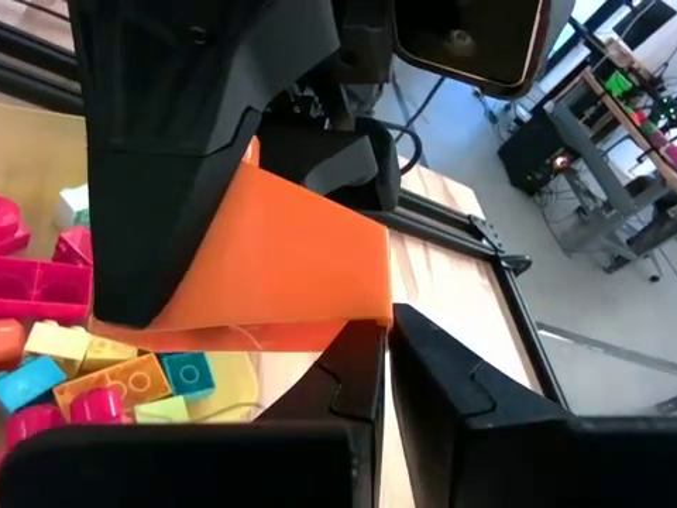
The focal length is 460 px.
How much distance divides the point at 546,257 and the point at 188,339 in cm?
348.7

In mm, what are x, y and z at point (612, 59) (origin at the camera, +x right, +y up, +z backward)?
(2194, 1551, -3591)

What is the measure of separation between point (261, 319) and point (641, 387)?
137.25 inches

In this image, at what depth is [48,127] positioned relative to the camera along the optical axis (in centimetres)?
38.5

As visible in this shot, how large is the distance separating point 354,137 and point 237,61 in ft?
0.203

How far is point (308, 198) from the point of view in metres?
0.096

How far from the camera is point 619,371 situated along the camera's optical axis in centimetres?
284.6

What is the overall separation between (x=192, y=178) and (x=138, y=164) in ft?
0.041

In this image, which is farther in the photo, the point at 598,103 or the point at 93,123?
the point at 598,103

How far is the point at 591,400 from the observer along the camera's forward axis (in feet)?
8.144

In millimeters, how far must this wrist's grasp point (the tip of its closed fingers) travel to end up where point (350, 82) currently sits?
87

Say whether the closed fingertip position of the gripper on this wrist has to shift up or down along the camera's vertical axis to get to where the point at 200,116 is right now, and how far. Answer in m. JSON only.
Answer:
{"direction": "up", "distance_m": 0.045}

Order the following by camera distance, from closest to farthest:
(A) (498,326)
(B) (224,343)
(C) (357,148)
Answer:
1. (B) (224,343)
2. (C) (357,148)
3. (A) (498,326)

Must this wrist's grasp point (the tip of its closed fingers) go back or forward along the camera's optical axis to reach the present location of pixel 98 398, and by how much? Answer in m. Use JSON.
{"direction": "forward", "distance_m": 0.156}

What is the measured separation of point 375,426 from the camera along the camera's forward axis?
0.060 metres

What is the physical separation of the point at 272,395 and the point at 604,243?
382.6 cm

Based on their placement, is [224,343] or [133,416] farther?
[133,416]

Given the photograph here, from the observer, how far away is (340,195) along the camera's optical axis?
0.657 ft

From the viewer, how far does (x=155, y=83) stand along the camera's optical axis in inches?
3.77

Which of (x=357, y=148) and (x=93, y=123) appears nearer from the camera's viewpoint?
(x=93, y=123)

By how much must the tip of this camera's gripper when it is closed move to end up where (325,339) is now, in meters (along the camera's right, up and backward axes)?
(-0.017, -0.003, -0.003)

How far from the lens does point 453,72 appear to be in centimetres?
15.0

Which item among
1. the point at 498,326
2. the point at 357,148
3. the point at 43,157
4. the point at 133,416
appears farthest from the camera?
the point at 498,326

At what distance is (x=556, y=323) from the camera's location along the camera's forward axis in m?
2.759

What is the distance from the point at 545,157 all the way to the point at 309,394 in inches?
157.19

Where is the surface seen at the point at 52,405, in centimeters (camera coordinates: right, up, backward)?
(-16.5, -8.7, -26.9)

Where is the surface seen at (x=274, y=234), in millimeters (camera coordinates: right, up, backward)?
(-13, 4, -96)
